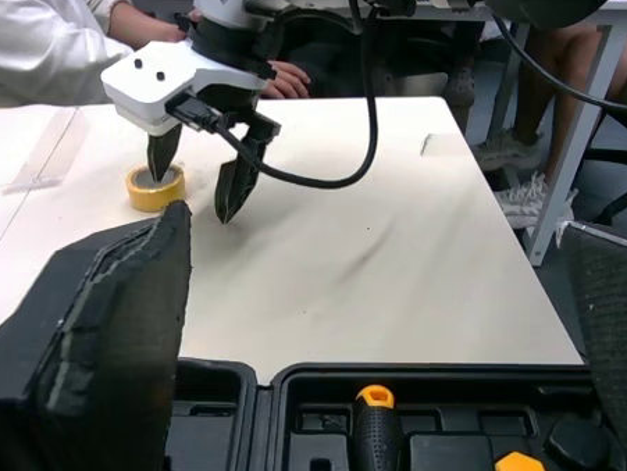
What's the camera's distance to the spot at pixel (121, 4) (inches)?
Roughly 39.3 inches.
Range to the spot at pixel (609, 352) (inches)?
Roughly 3.2 inches.
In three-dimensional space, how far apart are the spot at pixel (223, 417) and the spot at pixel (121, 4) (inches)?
Roughly 36.3 inches.
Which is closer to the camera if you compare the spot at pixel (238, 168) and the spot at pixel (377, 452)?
The spot at pixel (377, 452).
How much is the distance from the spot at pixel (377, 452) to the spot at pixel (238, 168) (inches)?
Roughly 9.8 inches.
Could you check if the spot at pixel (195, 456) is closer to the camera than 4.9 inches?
No.
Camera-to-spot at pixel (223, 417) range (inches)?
Roughly 10.9 inches.
